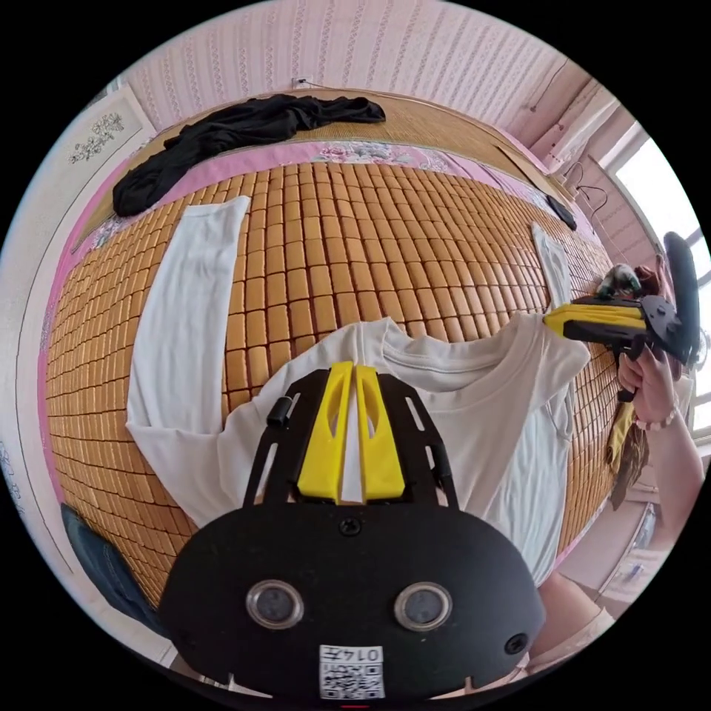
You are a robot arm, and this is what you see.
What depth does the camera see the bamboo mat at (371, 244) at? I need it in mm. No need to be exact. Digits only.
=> 251
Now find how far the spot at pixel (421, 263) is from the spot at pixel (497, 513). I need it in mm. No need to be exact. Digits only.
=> 365
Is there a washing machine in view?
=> No
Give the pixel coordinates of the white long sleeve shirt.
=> (474, 415)
